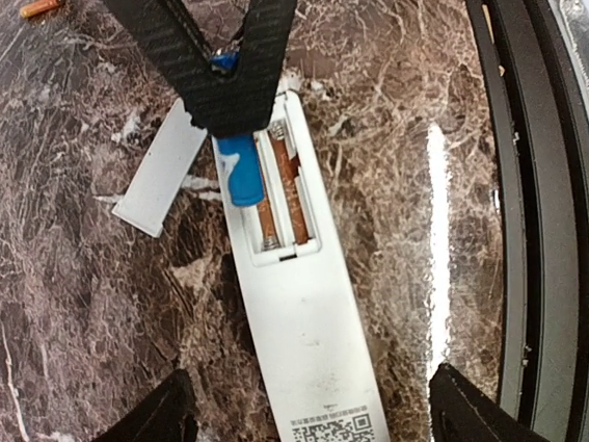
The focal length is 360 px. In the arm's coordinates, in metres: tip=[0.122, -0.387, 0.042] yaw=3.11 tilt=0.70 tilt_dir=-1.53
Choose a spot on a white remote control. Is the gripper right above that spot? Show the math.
White remote control: at (304, 334)
Spot straight below the gripper: (315, 380)
Offset right in the image ≈ -0.002 m
Offset up in the image ≈ 0.015 m
Image right, in the arm's axes = (cos(yaw), sin(yaw)) = (cos(3.11), sin(3.11)) = (-1.000, 0.032)
Image up, in the arm's axes = (-sin(yaw), cos(yaw)) = (-0.032, -1.000)
Move = offset right × image right + offset up × image up = -0.002 × (-1.000, 0.032) + 0.015 × (-0.032, -1.000) = (0.002, -0.015) m
Target = tip + move = (0.122, -0.387) + (0.002, -0.015) = (0.124, -0.402) m
Distance to move = √(0.002² + (-0.015)²) = 0.015 m
Lined up (within 0.02 m)? 0.015 < 0.02, so yes
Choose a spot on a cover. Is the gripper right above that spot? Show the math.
Cover: at (163, 166)
Spot straight below the gripper: (315, 380)
Offset right in the image ≈ -0.066 m
Offset up in the image ≈ 0.082 m
Image right, in the arm's axes = (cos(yaw), sin(yaw)) = (cos(3.11), sin(3.11)) = (-1.000, 0.032)
Image up, in the arm's axes = (-sin(yaw), cos(yaw)) = (-0.032, -1.000)
Move = offset right × image right + offset up × image up = -0.066 × (-1.000, 0.032) + 0.082 × (-0.032, -1.000) = (0.063, -0.084) m
Target = tip + move = (0.122, -0.387) + (0.063, -0.084) = (0.185, -0.471) m
Distance to move = √(0.063² + (-0.084)²) = 0.105 m
Lined up (within 0.02 m)? 0.105 ≥ 0.02, so no
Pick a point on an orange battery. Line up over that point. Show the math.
Orange battery: at (39, 5)
Spot straight below the gripper: (315, 380)
Offset right in the image ≈ -0.201 m
Offset up in the image ≈ 0.220 m
Image right, in the arm's axes = (cos(yaw), sin(yaw)) = (cos(3.11), sin(3.11)) = (-1.000, 0.032)
Image up, in the arm's axes = (-sin(yaw), cos(yaw)) = (-0.032, -1.000)
Move = offset right × image right + offset up × image up = -0.201 × (-1.000, 0.032) + 0.220 × (-0.032, -1.000) = (0.194, -0.226) m
Target = tip + move = (0.122, -0.387) + (0.194, -0.226) = (0.316, -0.613) m
Distance to move = √(0.194² + (-0.226)²) = 0.298 m
Lined up before moving (within 0.02 m)? 0.298 ≥ 0.02, so no
